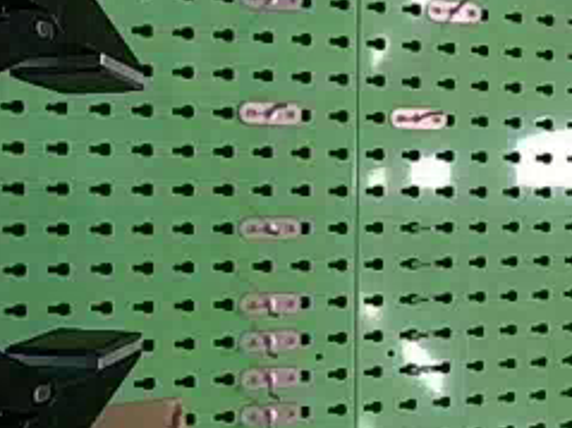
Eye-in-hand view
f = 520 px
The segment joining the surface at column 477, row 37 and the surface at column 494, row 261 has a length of 0.352 meters.
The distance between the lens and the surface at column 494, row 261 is 0.779 meters.
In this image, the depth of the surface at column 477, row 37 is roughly 0.761 meters.
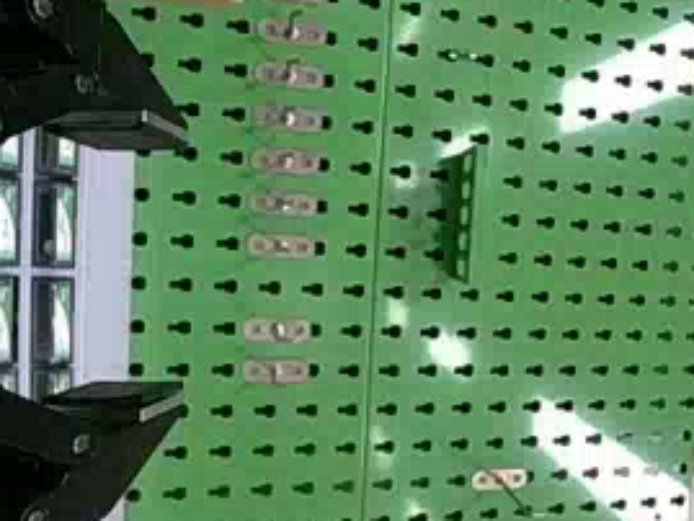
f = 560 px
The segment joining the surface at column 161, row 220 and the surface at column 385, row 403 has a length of 0.383 meters.
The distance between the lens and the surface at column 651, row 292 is 0.812 meters.
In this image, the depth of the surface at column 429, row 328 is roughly 0.807 meters.
